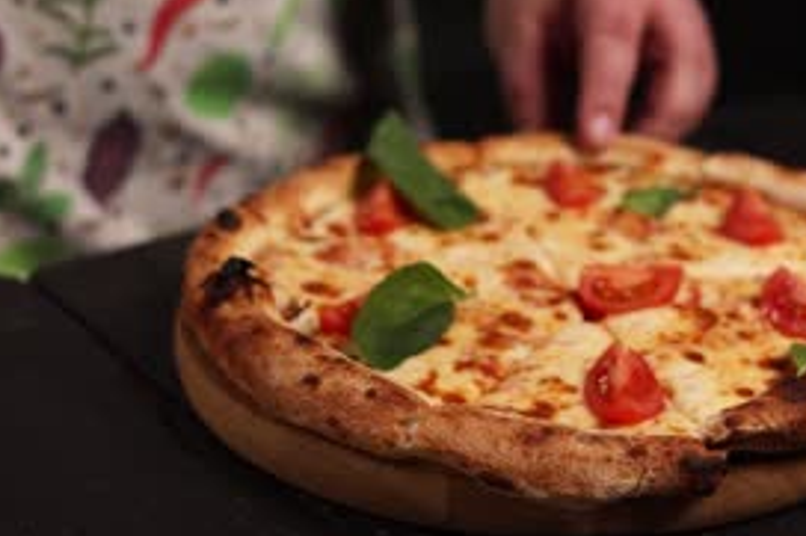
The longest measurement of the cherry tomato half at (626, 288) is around 4.2 cm.
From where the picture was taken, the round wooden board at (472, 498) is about 101.8 cm away.
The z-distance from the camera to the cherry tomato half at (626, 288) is 114.1 cm.
